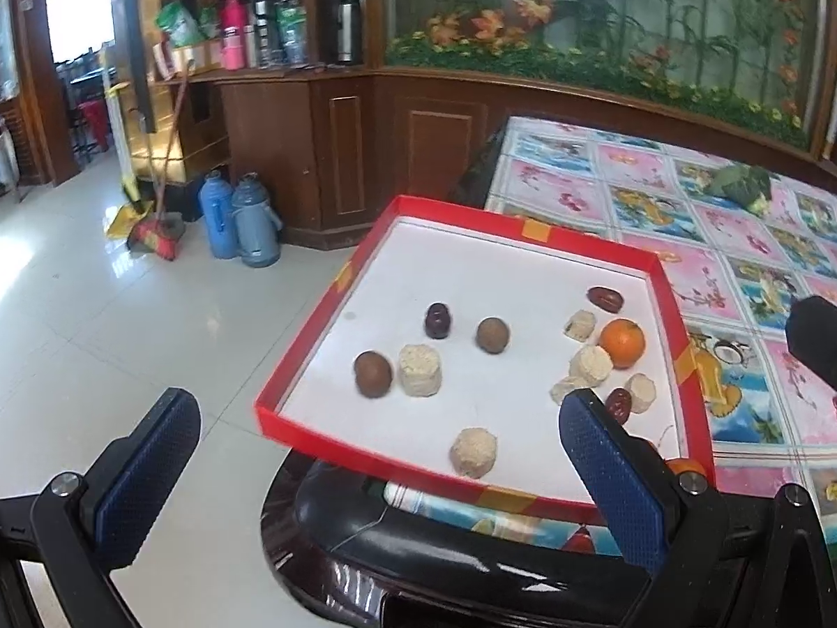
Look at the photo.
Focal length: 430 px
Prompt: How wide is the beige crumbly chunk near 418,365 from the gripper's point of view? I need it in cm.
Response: roughly 2.4 centimeters

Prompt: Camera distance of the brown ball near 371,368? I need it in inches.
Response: roughly 9.5 inches

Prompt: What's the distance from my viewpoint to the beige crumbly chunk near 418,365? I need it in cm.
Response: roughly 23.7 centimeters

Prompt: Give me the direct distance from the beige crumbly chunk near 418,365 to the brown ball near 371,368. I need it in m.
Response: roughly 0.027 meters

